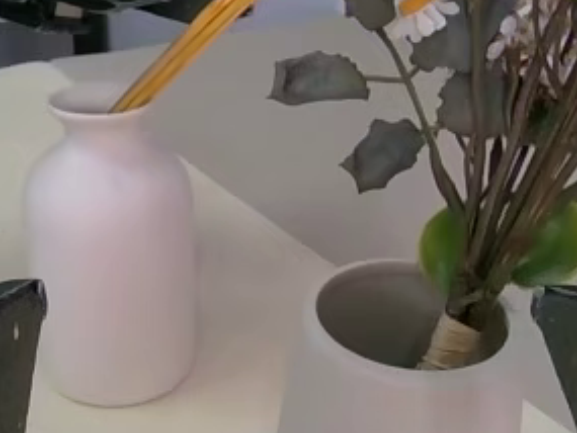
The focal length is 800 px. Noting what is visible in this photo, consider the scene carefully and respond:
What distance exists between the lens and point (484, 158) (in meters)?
0.199

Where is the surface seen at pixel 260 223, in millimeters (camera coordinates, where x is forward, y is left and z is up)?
(528, 19, -5)

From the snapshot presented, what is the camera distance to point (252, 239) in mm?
511

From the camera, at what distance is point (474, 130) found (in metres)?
0.199

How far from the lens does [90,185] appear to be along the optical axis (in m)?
0.315

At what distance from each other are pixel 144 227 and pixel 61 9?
101 millimetres

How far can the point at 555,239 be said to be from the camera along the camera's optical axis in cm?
19.7

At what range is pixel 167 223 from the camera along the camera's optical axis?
339mm

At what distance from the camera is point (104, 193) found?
31.7cm

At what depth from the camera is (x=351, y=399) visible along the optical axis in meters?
0.190

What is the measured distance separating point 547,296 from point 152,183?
242 mm

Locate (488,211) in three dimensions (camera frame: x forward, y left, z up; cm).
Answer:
(20.1, -4.9, 0.1)

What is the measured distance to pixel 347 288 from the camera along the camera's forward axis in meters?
0.223

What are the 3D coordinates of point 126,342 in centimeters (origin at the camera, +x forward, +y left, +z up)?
(34.8, 7.1, -5.6)
